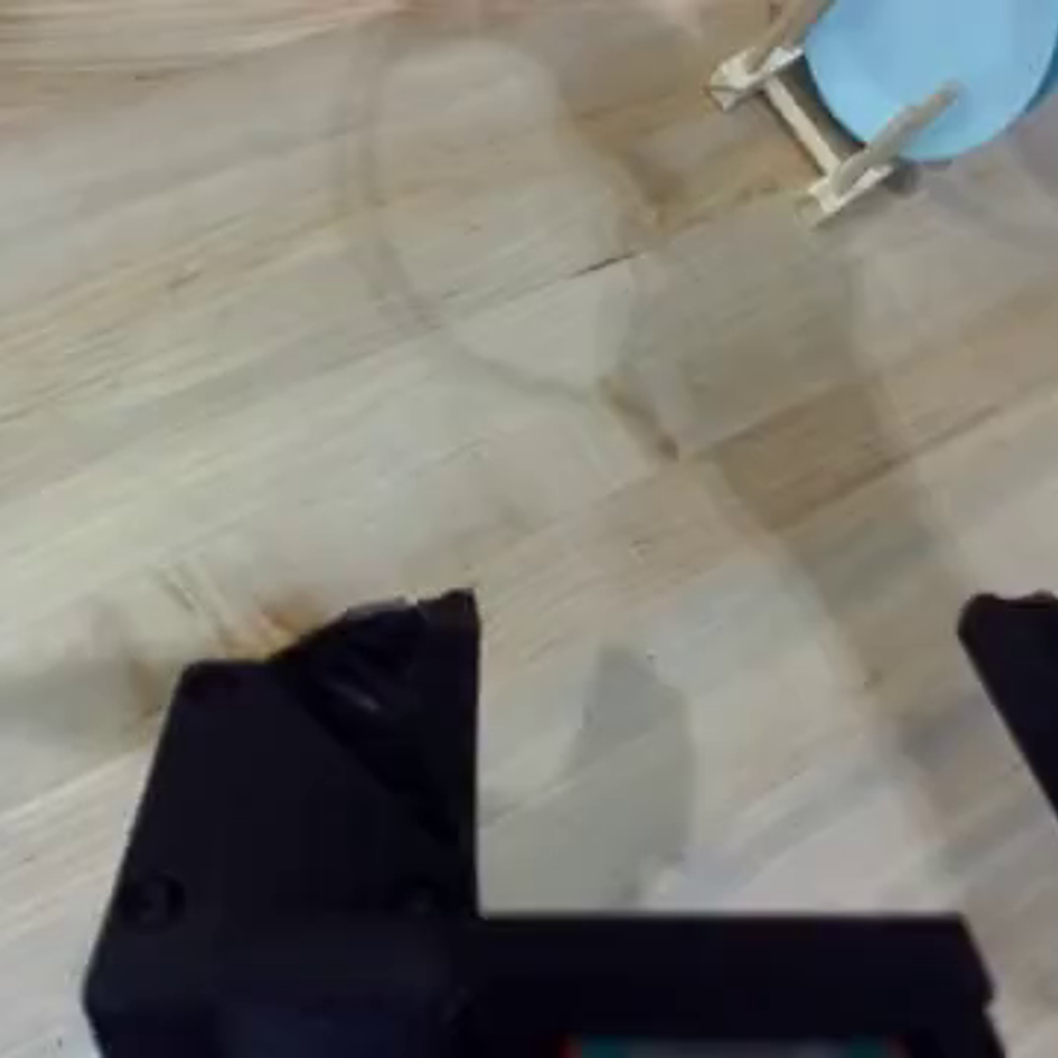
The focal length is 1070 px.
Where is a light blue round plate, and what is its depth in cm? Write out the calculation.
Location: (894, 48)
Opposite edges: (815, 80), (1044, 80)
Size in pixels = 1044 - 815 = 229 px
Actual size: about 10.1 cm
Depth = focal length * actual size / size in pixels = 1070 * 10.1 / 229 = 47.2 cm
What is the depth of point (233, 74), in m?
0.44
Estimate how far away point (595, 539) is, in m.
0.43
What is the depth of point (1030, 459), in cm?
49.6
